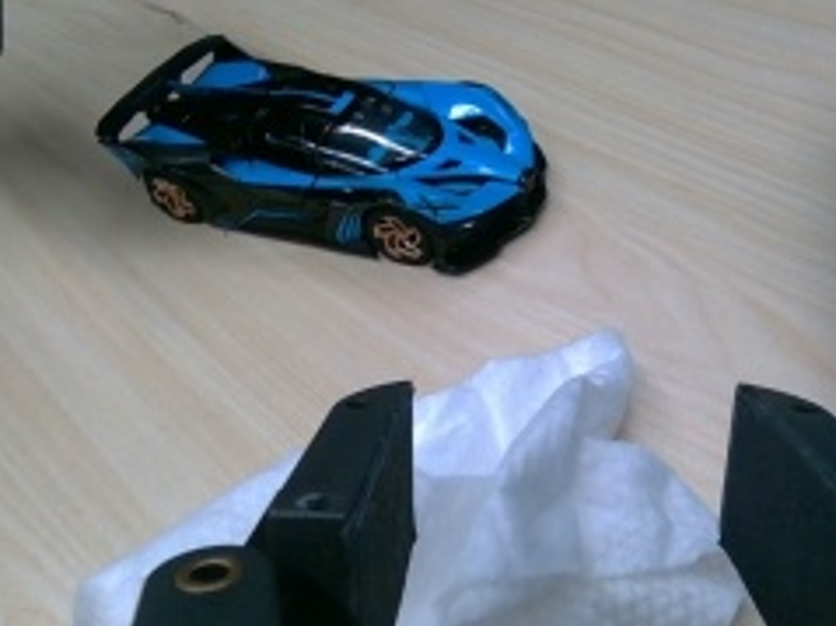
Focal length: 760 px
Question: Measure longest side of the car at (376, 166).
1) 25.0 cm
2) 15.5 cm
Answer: 2) 15.5 cm

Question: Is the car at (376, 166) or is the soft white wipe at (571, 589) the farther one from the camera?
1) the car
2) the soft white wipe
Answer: 1) the car

